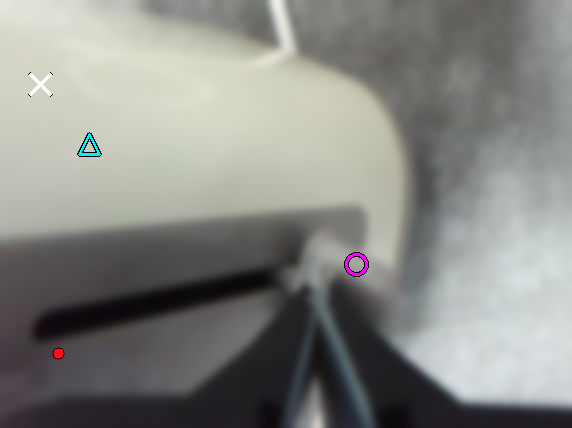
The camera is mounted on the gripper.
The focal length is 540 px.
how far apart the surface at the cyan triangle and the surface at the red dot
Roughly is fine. 4 centimeters
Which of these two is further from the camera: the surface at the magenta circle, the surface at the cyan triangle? the surface at the magenta circle
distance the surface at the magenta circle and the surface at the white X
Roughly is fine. 8 centimeters
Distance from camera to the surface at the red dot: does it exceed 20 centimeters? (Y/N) N
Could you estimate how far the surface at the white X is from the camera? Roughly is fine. 11 centimeters
